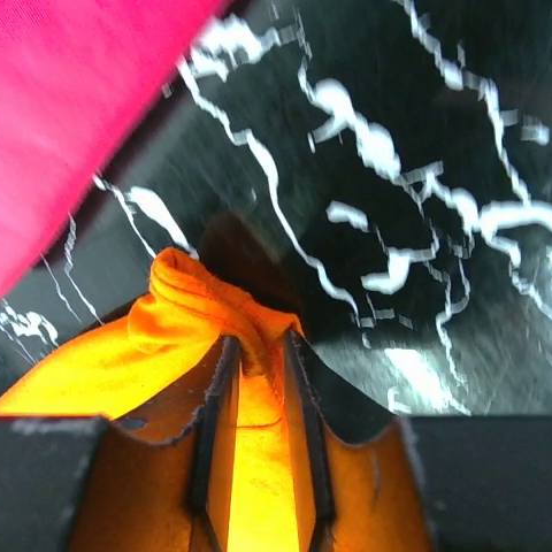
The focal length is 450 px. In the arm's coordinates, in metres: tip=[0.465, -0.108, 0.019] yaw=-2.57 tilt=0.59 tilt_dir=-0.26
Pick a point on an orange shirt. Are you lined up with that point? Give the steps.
Orange shirt: pixel (179, 304)
Where the gripper would land: (260, 339)
Offset right in the image ≈ -0.024 m
Offset up in the image ≈ 0.013 m
Image right, in the arm's axes = (cos(yaw), sin(yaw)) = (cos(-2.57), sin(-2.57)) = (-0.841, -0.541)
Image up, in the arm's axes = (-sin(yaw), cos(yaw)) = (0.541, -0.841)
Move = offset right * image right + offset up * image up = -0.024 * (-0.841, -0.541) + 0.013 * (0.541, -0.841) = (0.027, 0.002) m
New position = tip + move = (0.465, -0.108) + (0.027, 0.002) = (0.492, -0.106) m
Length of the move = sqrt(0.027^2 + 0.002^2) = 0.027 m
Lined up (within 0.02 m)? 0.027 >= 0.02, so no
